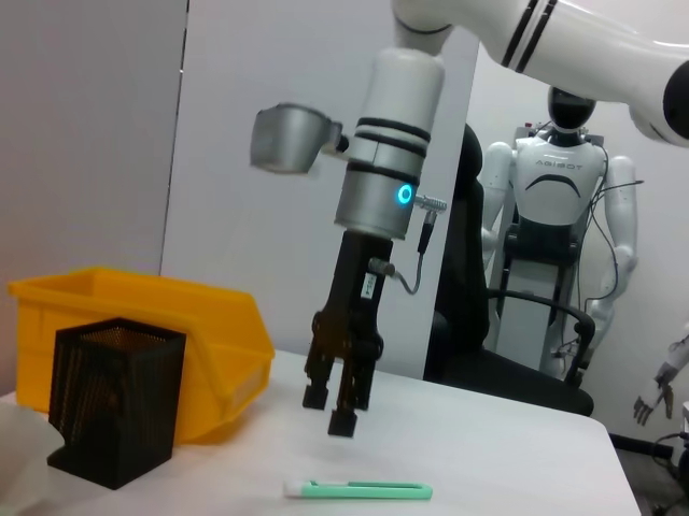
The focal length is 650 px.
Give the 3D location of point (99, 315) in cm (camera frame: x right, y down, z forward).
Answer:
(-20.7, 4.8, 57.4)

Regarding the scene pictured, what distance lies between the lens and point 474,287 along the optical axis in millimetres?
2036

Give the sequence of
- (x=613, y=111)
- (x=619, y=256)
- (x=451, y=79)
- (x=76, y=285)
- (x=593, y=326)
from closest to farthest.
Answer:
1. (x=76, y=285)
2. (x=451, y=79)
3. (x=593, y=326)
4. (x=619, y=256)
5. (x=613, y=111)

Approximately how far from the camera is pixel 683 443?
2.65 meters

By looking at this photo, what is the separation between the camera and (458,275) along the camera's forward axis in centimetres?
199.7

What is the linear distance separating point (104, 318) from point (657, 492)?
96.52 inches

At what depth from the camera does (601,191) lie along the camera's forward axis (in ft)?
7.75

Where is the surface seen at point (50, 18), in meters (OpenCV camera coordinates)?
(-0.286, -0.242, 0.660)

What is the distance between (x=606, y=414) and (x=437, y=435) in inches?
93.86

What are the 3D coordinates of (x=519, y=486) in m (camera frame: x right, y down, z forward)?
(0.164, 0.204, 0.595)

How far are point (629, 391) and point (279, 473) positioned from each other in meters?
2.56

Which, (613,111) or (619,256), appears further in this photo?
(613,111)

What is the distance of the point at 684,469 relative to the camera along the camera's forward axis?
8.240ft

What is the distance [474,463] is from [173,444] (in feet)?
0.92

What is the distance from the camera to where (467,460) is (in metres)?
0.64

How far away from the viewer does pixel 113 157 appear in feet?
2.63

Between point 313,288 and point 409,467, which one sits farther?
point 313,288

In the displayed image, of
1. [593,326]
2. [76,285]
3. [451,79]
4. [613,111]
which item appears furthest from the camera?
[613,111]

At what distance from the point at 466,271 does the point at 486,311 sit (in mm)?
174

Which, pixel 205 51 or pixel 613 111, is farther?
pixel 613 111

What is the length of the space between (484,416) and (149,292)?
0.40 meters

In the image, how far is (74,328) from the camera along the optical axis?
1.700 feet

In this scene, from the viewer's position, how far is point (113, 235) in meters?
0.83
